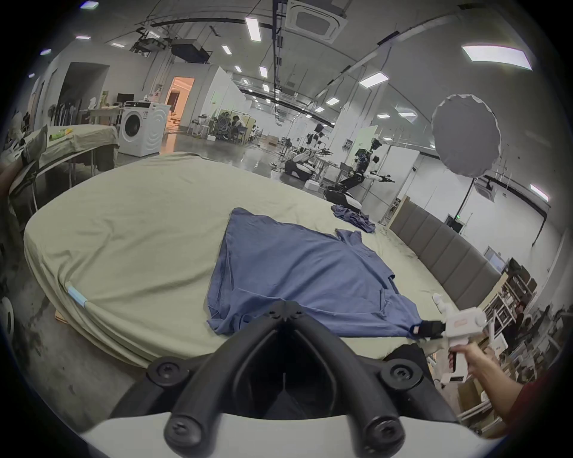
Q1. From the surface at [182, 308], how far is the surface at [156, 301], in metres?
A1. Approx. 0.045 m

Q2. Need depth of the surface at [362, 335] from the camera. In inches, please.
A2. Approx. 12.3 in

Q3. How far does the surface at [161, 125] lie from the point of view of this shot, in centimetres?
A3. Approx. 187.0 cm

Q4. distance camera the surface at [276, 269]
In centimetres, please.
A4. Approx. 38.8 cm

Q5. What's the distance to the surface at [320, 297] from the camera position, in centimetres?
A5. Approx. 36.8 cm

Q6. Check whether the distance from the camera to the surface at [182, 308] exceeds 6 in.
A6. Yes

